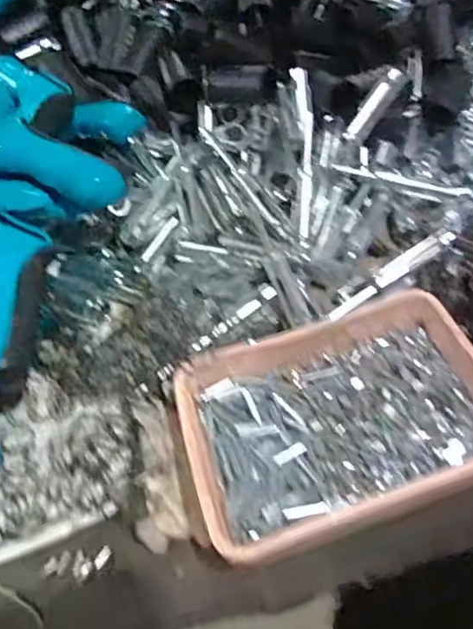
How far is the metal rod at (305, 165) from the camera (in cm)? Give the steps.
Edges: (300, 68), (308, 239)
Actual size ≈ 15.5 cm
Apparent size = √((308 - 300)² + (239 - 68)²) = 171 px
Focal length ≈ 620 px
Distance from the camera = focal length · actual size / apparent size = 620 · 15.5 / 171 = 56.2 cm
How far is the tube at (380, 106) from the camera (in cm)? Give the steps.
Edges: (401, 70), (349, 141)
Actual size ≈ 8.2 cm
Apparent size = √((401 - 349)² + (141 - 70)²) = 88 px
Distance from the camera = focal length · actual size / apparent size = 620 · 8.2 / 88 = 57.8 cm
